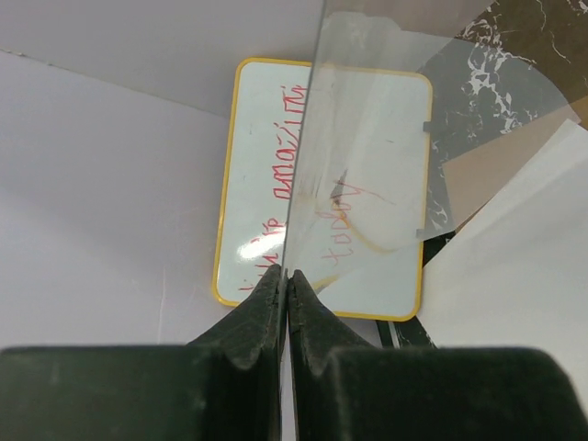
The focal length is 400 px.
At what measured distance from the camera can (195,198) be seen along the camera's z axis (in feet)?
1.854

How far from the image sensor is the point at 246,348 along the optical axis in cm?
7.4

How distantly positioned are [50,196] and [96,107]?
14.8cm

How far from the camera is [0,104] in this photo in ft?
1.521

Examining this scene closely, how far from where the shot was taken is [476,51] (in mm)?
536

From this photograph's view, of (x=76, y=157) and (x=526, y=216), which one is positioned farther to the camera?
(x=76, y=157)

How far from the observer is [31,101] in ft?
1.594

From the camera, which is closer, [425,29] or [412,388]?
[412,388]

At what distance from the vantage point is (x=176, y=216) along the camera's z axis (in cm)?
53.8

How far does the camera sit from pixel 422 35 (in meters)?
0.546

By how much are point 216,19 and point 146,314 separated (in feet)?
1.234

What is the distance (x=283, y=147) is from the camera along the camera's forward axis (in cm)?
55.0

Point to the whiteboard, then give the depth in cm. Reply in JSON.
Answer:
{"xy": [254, 248], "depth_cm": 53.3}

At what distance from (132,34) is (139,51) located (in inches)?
1.01

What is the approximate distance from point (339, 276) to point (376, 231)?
0.256 ft

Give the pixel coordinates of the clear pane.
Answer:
(369, 138)

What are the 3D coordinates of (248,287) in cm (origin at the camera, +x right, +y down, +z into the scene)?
(-6.0, 8.8, 52.7)

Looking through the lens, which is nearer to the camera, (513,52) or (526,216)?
(526,216)

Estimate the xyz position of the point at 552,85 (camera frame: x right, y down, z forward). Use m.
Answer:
(0.295, -0.153, 0.450)
